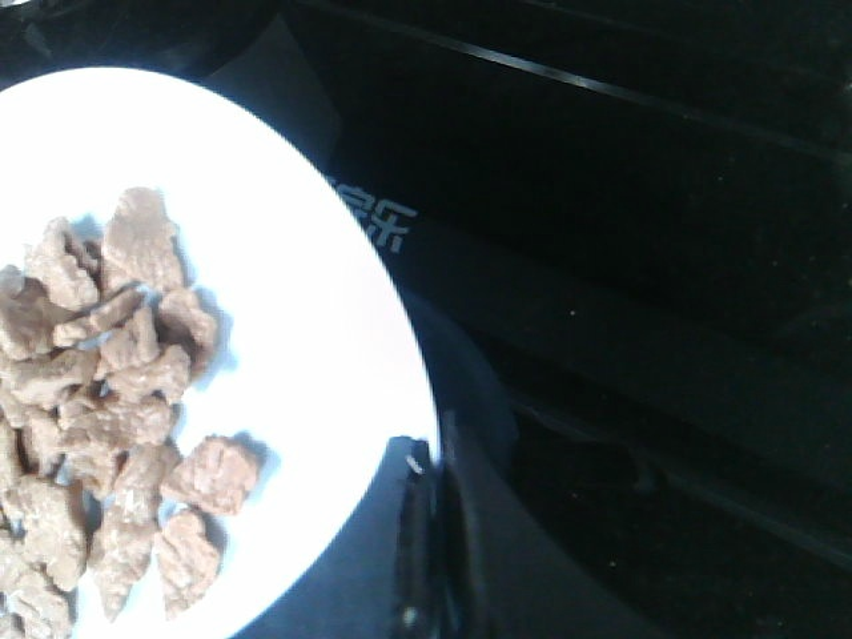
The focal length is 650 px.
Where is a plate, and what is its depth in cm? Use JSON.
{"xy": [317, 376], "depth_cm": 13.2}
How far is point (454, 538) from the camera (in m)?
0.086
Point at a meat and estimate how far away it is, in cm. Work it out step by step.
Pixel: (214, 479)
Edge pixels: (196, 505), (234, 441)
Size in the image = √((234 − 196)² + (505 − 441)²) = 74 px
Physical size ≈ 1.6 cm
Distance = focal length × physical size ÷ size in the image = 650 × 1.6 ÷ 74 = 14.1 cm
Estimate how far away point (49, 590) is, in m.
0.144
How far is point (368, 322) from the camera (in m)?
0.122
